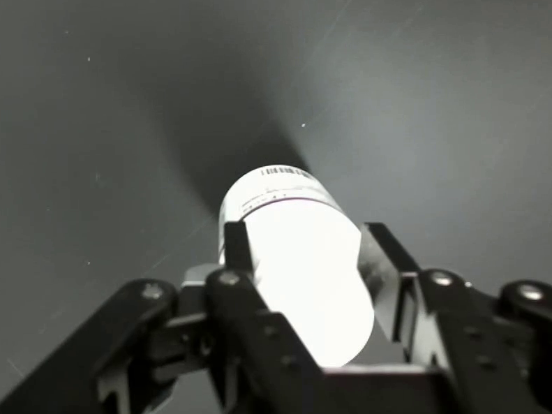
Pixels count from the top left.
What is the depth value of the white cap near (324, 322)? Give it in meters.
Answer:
0.176 m, roughly.
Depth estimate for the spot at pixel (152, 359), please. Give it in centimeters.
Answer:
Somewhere near 11.3 cm.
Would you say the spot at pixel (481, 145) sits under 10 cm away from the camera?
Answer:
no
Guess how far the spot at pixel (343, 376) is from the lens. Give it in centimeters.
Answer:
I'd estimate 9.8 cm.
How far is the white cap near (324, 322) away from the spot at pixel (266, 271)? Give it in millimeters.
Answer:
Approximately 27 mm.
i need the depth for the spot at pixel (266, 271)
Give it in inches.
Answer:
6.6 in.
